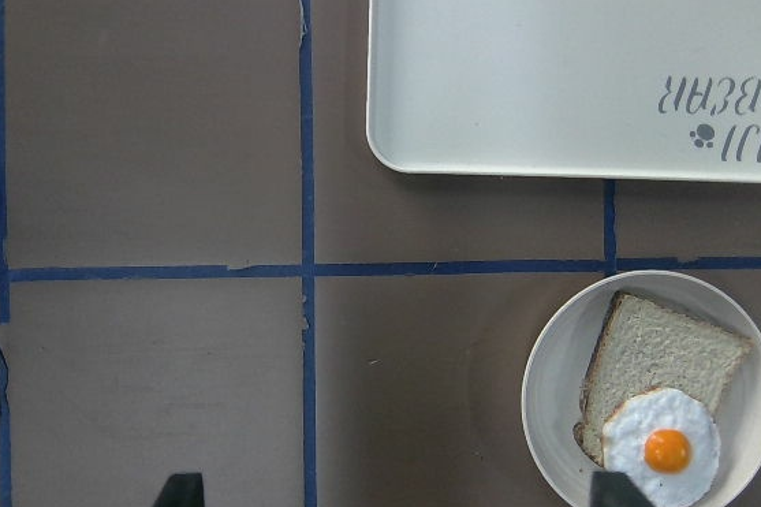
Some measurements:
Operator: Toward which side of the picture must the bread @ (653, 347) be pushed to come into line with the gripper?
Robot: Left.
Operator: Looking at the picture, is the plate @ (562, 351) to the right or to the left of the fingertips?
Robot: Right.
